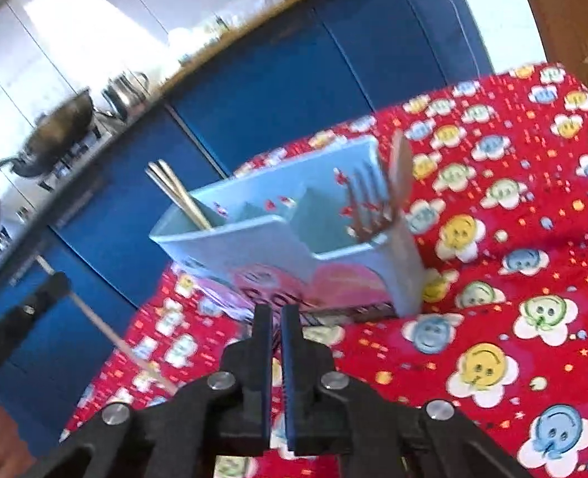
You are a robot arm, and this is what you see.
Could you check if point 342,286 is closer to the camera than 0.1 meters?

No.

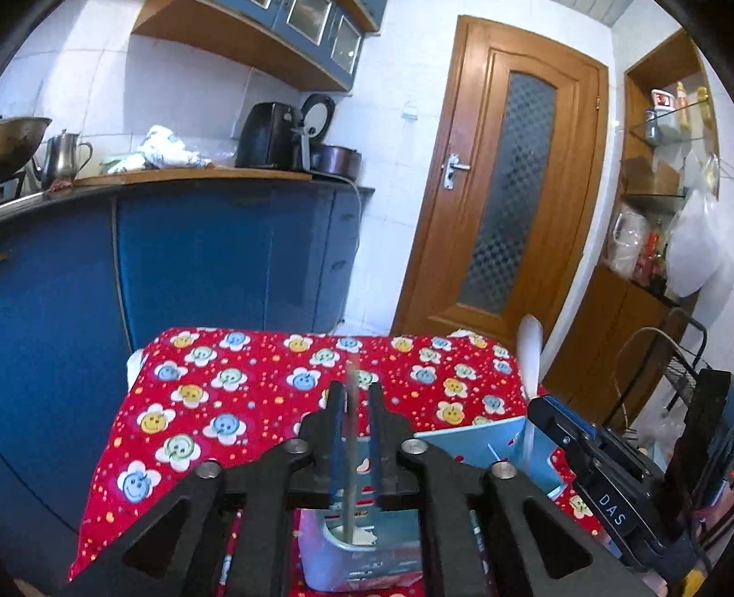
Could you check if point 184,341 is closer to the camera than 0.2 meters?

No.

